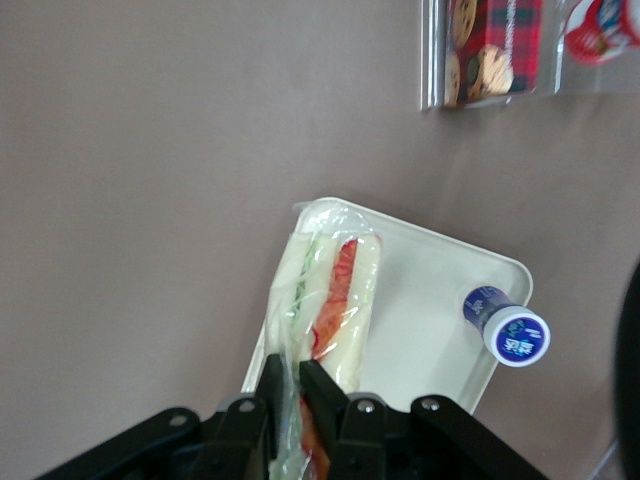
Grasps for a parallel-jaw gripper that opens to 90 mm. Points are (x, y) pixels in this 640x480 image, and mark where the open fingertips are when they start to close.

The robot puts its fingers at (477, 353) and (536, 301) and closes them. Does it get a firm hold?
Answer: Yes

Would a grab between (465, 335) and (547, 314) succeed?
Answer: Yes

